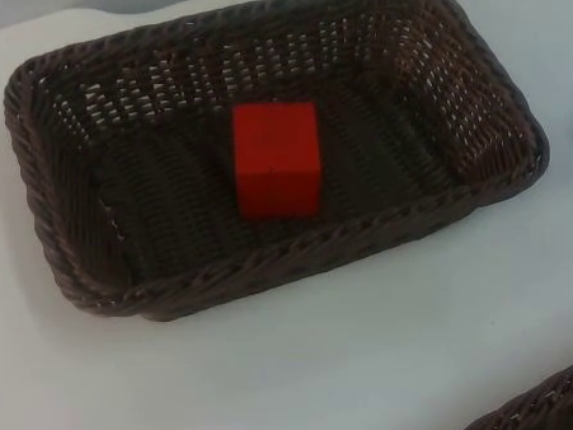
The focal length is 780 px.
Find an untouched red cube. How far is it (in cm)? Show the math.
Position in the image: (278, 168)
Endpoints: (274, 104), (280, 217)
Size in the image = √((280 - 274)² + (217 - 104)²) = 113 px
True size ≈ 6.8 cm
Depth = focal length · true size / size in the image = 780 · 6.8 / 113 = 46.9 cm
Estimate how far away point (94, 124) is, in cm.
50.4
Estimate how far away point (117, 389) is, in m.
0.448
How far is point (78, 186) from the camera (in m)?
0.474
